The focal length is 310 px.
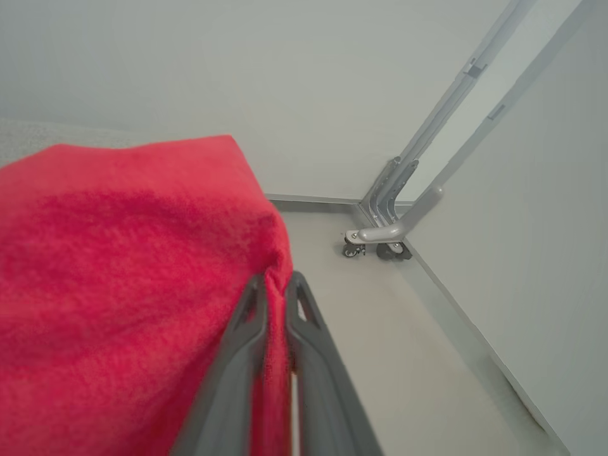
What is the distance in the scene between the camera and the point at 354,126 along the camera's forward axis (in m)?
0.76

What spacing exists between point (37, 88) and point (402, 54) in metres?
0.65

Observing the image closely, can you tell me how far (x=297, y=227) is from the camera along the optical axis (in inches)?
33.55

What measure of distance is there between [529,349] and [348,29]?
2.242 ft

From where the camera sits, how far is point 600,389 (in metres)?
0.52

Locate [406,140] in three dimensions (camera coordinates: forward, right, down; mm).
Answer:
(863, 263, -225)

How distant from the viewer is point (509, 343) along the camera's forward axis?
0.64 metres

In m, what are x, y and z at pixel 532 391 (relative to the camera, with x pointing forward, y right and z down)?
(0.604, 0.438, 0.313)

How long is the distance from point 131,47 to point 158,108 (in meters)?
0.10

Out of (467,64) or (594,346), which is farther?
(467,64)

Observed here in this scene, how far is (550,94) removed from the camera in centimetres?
61.7

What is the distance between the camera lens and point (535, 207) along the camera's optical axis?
2.055 ft

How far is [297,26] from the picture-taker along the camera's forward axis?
1.779 feet

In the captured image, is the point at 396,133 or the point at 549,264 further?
the point at 396,133

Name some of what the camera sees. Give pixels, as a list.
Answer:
- red garment [56, 284]

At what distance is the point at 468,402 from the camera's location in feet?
2.15

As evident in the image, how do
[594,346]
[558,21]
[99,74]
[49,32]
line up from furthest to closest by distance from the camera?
[558,21]
[594,346]
[99,74]
[49,32]

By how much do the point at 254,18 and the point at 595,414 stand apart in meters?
0.86
